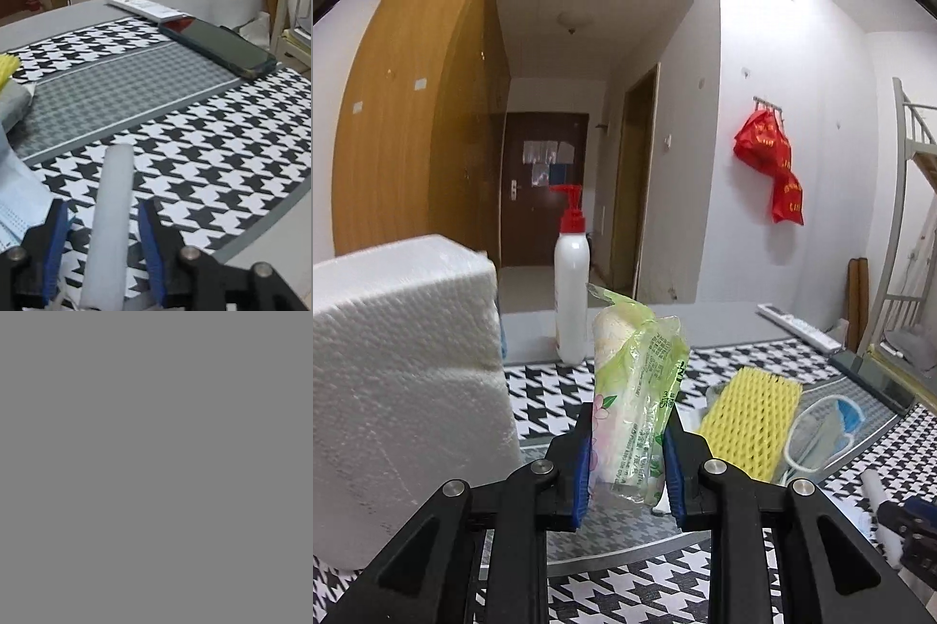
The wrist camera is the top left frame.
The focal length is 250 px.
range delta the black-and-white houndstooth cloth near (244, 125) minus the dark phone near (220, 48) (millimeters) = -70
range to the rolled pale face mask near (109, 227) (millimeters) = 136
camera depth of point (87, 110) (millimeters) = 216
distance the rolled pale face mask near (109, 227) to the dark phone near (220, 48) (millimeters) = 249
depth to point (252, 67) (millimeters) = 254
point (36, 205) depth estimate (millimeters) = 144
